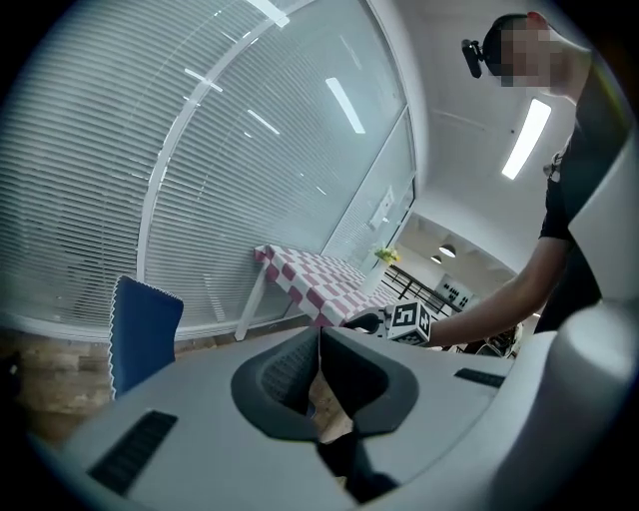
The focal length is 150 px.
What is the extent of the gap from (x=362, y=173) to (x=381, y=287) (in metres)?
1.04

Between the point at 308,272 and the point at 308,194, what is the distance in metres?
0.48

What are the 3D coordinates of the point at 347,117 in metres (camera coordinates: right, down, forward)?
(0.165, -0.847, 0.740)

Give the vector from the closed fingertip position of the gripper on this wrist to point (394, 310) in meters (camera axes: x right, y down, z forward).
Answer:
(0.162, 0.082, 0.205)

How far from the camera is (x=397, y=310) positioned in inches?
12.13

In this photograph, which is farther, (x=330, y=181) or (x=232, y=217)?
(x=330, y=181)

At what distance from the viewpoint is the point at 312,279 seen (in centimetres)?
68.1

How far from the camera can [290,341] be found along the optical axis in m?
0.08

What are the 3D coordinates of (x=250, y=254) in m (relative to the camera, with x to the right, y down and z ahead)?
(-0.402, 0.006, 0.798)

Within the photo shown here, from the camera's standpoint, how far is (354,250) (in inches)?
69.21

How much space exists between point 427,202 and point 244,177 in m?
3.38

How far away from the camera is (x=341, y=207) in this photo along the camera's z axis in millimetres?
1164

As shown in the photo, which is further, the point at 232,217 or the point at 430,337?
the point at 232,217

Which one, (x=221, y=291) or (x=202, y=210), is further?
(x=221, y=291)

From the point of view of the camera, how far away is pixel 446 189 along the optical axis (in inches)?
96.11

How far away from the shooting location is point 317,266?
908 mm

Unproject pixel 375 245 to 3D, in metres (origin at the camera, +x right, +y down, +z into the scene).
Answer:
(0.850, -0.123, 2.264)

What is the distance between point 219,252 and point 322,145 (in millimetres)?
804

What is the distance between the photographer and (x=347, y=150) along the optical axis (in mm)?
892

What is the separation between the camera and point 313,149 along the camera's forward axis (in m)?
0.72

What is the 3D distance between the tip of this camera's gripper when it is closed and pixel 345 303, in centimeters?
55.9

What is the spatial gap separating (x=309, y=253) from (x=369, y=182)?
85.0 centimetres

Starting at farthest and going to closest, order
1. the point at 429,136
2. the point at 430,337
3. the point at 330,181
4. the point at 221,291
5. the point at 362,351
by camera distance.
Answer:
1. the point at 429,136
2. the point at 330,181
3. the point at 221,291
4. the point at 430,337
5. the point at 362,351

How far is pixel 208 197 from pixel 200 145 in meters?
0.21

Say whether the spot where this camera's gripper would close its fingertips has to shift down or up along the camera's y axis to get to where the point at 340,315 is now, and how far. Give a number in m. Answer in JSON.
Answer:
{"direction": "down", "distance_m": 0.181}

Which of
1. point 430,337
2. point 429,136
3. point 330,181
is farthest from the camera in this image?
point 429,136

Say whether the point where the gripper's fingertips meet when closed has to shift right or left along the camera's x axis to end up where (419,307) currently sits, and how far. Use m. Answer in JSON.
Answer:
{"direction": "right", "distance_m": 0.199}
